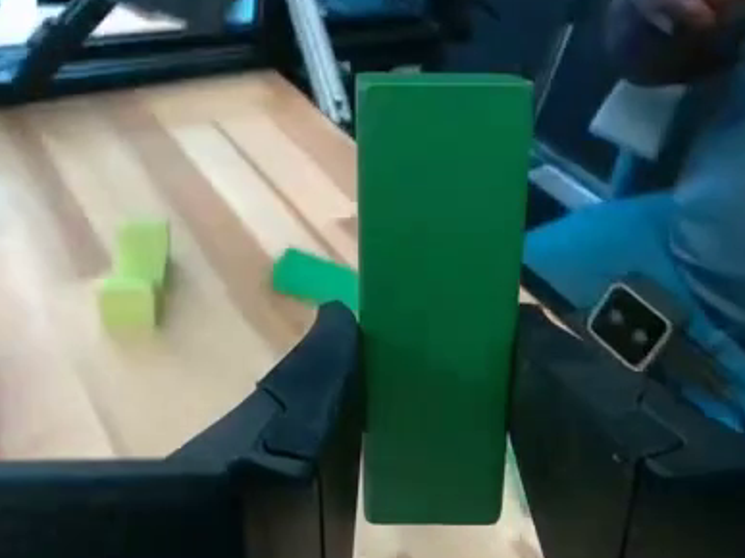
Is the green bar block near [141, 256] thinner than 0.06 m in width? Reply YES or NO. YES
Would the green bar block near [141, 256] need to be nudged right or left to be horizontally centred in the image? right
